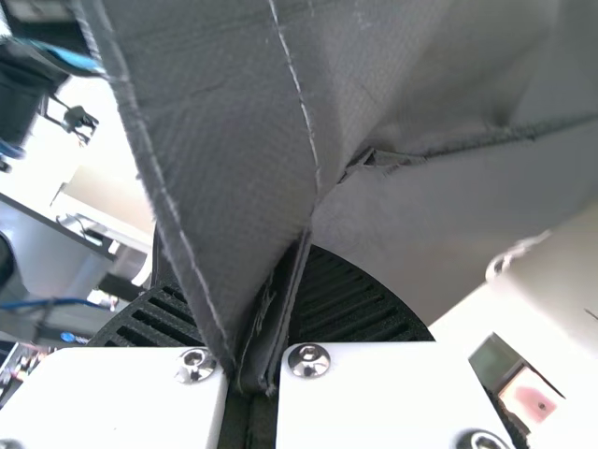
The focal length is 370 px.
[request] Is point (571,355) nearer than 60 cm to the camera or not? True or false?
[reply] True
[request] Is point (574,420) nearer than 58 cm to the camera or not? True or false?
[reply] True
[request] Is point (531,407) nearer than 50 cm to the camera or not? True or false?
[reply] True
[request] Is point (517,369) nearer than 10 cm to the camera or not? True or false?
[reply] False
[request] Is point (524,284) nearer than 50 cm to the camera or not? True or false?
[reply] True
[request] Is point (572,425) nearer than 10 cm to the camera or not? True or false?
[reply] False
